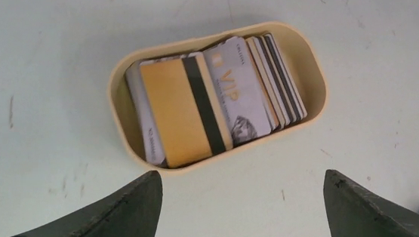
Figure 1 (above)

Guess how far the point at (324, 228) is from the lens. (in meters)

0.304 m.

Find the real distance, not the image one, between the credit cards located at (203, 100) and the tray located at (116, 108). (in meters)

0.068 m.

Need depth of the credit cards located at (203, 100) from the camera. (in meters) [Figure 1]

0.273 m.

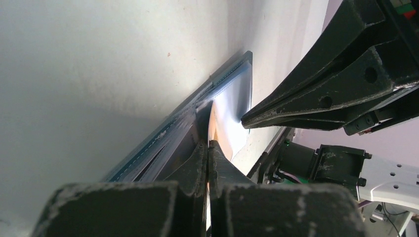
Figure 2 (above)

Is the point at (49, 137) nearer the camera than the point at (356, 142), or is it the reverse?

The point at (49, 137).

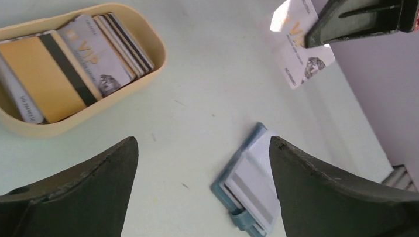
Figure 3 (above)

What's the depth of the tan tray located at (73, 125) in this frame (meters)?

0.238 m.

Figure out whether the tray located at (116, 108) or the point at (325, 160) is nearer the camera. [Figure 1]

The tray located at (116, 108).

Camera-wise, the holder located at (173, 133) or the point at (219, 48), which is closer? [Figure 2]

The holder located at (173, 133).

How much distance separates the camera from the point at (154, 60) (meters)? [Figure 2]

0.108 m.

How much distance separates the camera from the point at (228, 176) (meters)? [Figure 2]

0.083 m.

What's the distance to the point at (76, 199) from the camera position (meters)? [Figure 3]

0.079 m.

